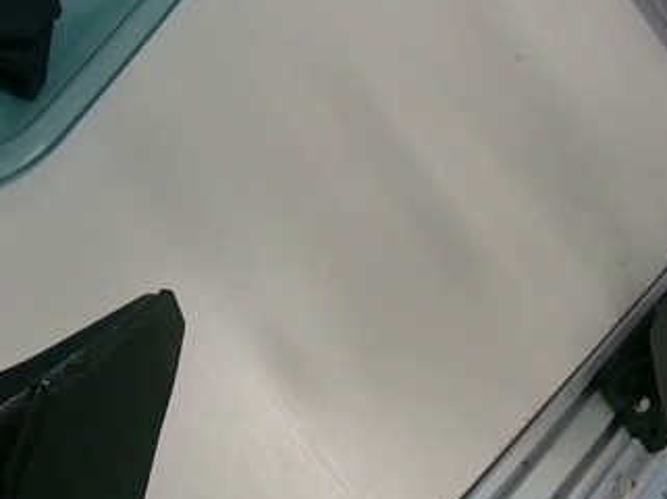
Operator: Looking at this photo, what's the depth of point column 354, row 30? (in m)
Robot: The camera is 0.557 metres from point column 354, row 30.
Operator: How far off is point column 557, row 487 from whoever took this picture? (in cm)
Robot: Estimated at 51.3 centimetres.
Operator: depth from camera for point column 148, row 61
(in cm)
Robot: Point column 148, row 61 sits about 48.4 centimetres away.
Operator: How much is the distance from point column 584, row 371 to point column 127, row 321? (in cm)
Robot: 47.2 centimetres
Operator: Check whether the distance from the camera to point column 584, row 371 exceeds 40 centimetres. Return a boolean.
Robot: true
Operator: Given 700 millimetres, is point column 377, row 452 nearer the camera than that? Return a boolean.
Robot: true
